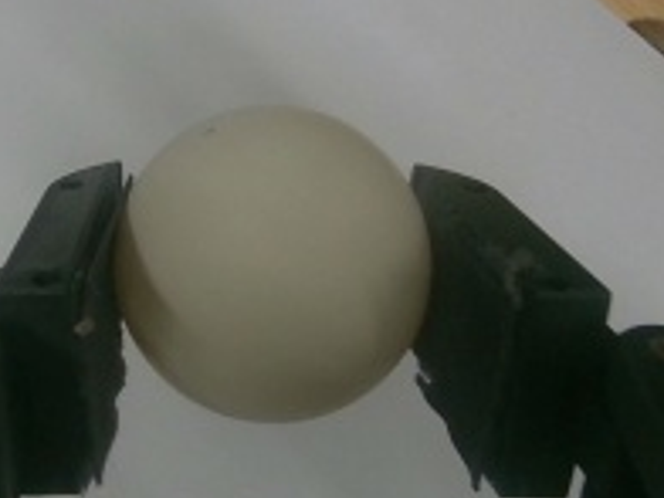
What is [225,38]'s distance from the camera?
25.6cm

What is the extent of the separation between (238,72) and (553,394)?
0.649 feet

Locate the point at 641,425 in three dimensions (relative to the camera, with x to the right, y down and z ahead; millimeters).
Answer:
(25, 15, 69)

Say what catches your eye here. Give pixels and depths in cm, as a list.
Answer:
- cream ball (272,265): 8.4 cm

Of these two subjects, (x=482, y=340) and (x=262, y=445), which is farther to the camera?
(x=262, y=445)

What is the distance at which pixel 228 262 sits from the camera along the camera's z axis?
8.4 centimetres

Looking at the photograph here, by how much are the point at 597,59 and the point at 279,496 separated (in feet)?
0.662

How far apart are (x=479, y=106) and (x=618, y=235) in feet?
0.218

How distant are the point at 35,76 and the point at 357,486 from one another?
0.168 metres

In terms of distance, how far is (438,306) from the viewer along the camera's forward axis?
0.094m

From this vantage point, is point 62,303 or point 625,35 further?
point 625,35

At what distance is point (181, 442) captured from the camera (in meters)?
0.224

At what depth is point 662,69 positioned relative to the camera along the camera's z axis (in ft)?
1.015

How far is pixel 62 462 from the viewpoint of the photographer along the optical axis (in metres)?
0.076

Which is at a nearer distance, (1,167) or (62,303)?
(62,303)

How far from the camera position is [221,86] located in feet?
0.825

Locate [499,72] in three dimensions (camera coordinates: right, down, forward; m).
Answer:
(0.061, -0.066, 0.286)

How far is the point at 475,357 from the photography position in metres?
0.085
